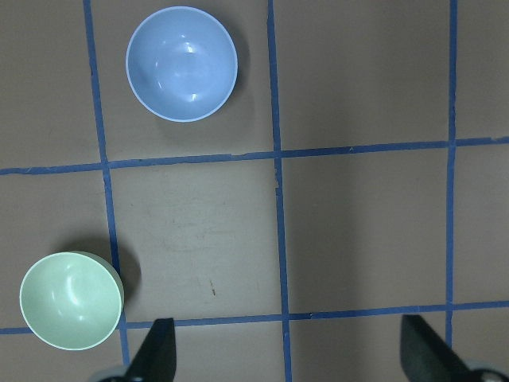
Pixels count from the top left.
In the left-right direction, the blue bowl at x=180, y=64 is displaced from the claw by 11 cm left.
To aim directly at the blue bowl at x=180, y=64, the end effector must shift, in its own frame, up.
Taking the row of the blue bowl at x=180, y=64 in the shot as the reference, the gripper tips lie below it.
